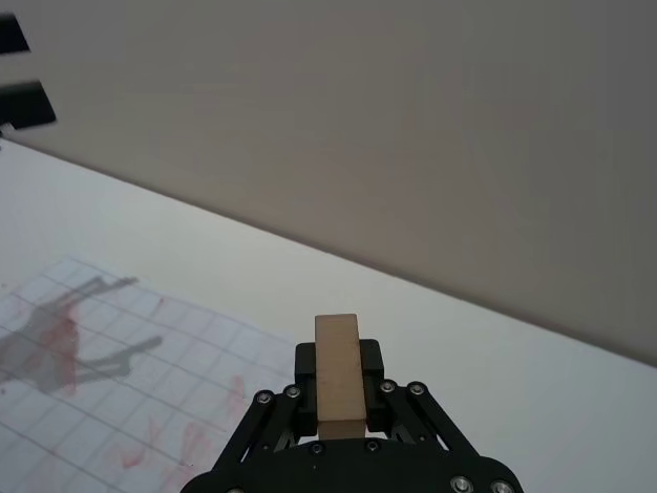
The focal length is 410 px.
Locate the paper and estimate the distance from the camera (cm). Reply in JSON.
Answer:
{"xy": [107, 357], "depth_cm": 33.3}

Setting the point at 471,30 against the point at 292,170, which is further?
the point at 292,170

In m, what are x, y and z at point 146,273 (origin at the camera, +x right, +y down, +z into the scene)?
(-0.175, 0.026, 0.394)

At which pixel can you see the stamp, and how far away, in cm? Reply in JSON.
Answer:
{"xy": [338, 352], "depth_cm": 15.4}

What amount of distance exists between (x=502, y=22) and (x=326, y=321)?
9.24 inches

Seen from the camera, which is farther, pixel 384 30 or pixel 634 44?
pixel 384 30

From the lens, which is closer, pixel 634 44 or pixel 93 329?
pixel 634 44

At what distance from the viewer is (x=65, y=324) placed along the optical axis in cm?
35.3

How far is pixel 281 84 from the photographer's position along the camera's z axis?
363 millimetres

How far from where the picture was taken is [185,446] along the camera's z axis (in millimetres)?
279

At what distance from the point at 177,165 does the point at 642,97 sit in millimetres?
426

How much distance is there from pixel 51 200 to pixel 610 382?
23.00 inches

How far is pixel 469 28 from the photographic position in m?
0.277

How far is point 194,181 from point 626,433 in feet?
1.509

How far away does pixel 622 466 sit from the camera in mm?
282

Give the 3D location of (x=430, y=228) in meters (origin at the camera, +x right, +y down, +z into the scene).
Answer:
(0.092, -0.016, 0.371)

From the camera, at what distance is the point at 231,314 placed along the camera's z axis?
363 millimetres

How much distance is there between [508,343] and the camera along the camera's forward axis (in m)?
0.350

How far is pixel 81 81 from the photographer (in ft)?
1.519
